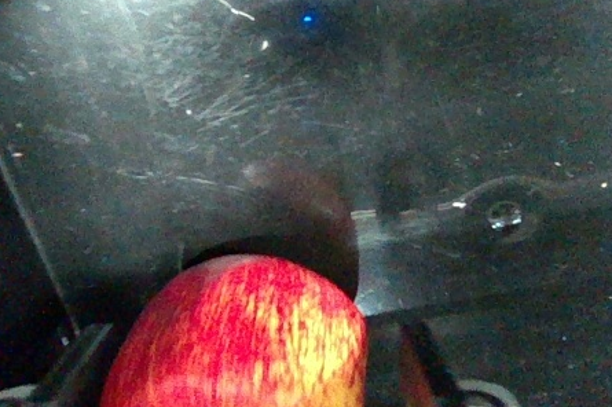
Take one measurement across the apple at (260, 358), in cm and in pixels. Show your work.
Actual size ≈ 6.5 cm
Endpoints: (117, 358), (366, 358)
Apparent size = 366 - 117 = 249 px
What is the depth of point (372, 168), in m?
0.159
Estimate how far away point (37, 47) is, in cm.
15.1
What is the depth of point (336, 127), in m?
0.156
